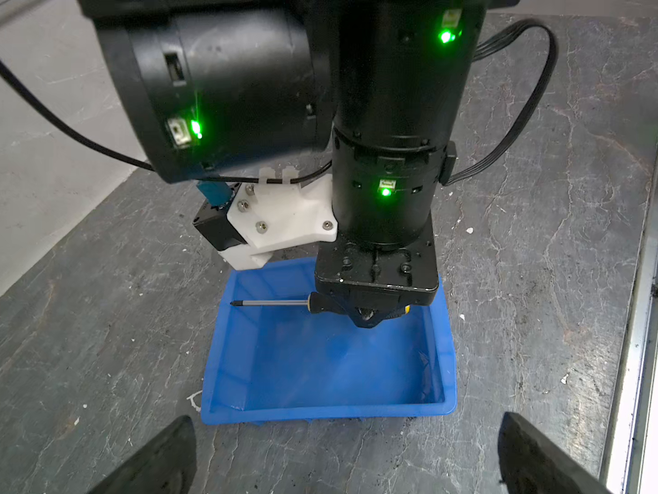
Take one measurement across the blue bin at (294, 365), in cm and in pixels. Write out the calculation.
Real span ≈ 20.9 cm
Edge pixels: (212, 343), (451, 333)
Span in pixels = √((451 - 212)² + (343 - 333)²) = 239 px
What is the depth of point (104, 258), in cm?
44.2
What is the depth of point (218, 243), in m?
0.195
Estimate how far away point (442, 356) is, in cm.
23.1
